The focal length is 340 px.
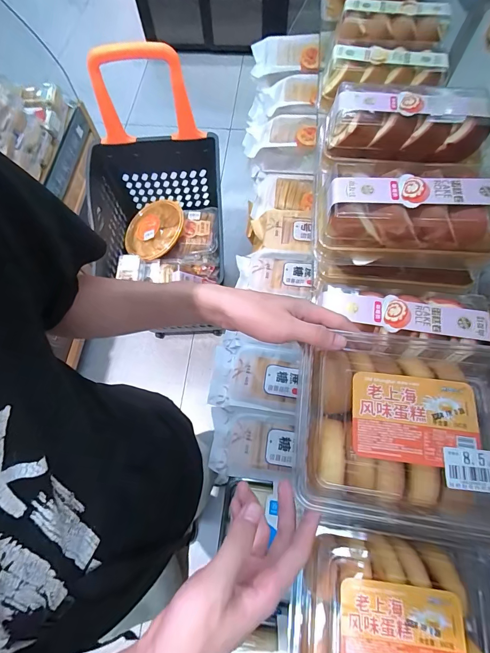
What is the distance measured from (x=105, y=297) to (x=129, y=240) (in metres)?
0.850

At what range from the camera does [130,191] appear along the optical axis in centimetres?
110.3

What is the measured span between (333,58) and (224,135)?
1.420 meters

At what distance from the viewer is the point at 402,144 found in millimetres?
417

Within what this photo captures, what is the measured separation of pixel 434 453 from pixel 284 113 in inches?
31.43

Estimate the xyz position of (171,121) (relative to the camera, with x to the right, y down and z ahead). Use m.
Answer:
(-0.373, -1.045, 1.655)

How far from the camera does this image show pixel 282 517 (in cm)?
28.5

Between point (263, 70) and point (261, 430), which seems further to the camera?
point (263, 70)

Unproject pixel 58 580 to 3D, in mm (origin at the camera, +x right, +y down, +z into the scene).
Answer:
(-149, 203, 275)

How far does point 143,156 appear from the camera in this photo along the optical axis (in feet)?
3.242

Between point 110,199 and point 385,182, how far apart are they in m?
0.936

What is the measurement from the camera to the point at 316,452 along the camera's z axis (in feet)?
0.962

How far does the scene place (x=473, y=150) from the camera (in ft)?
1.338

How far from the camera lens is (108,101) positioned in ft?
2.808

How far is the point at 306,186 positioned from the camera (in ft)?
2.569

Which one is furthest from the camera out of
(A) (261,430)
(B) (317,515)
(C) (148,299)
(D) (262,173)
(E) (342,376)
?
(D) (262,173)

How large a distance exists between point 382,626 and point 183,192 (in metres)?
1.119

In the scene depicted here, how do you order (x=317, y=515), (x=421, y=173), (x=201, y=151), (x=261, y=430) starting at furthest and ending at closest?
(x=201, y=151), (x=261, y=430), (x=421, y=173), (x=317, y=515)

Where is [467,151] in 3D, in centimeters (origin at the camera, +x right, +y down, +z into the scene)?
(27.2, -21.6, 40.7)

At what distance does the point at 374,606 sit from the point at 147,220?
1.072 metres

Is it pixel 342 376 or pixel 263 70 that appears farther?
pixel 263 70

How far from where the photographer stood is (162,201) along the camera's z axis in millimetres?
1122
